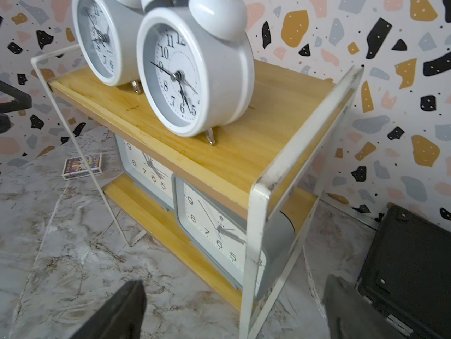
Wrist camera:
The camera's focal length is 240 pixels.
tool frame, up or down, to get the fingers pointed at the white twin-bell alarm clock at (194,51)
It's up in the gripper's frame.

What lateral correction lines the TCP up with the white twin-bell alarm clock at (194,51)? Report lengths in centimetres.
Roughly 2.5 centimetres to the left.

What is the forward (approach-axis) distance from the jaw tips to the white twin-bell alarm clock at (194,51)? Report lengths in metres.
Around 0.086 metres to go.

